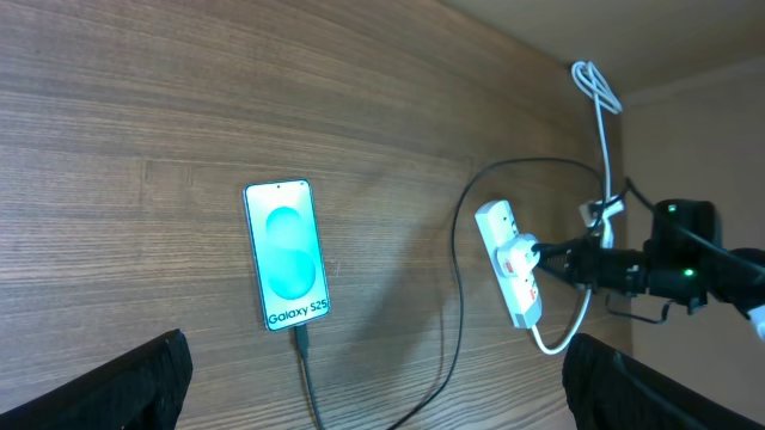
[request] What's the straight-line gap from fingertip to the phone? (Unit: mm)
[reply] 306 mm
